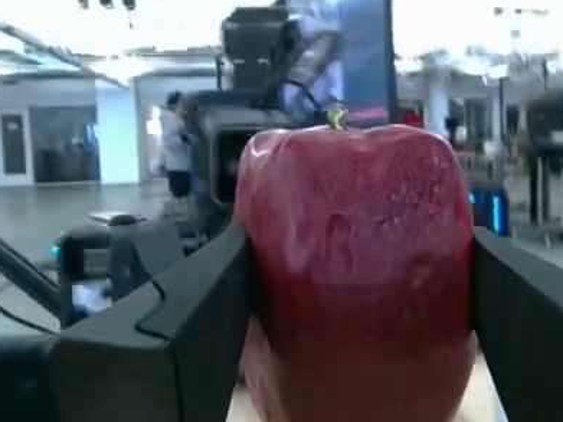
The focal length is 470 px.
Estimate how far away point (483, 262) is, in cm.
9.2
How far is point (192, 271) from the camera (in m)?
0.080
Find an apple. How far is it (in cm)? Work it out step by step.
Location: (354, 262)
Endpoints: (255, 277), (468, 271)
Span in pixels = sqrt((468 - 255)**2 + (277 - 271)**2) = 213 px
Actual span ~ 4.2 cm
Depth = focal length * actual span / span in pixels = 470 * 4.2 / 213 = 9.3 cm
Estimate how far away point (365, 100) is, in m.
0.852
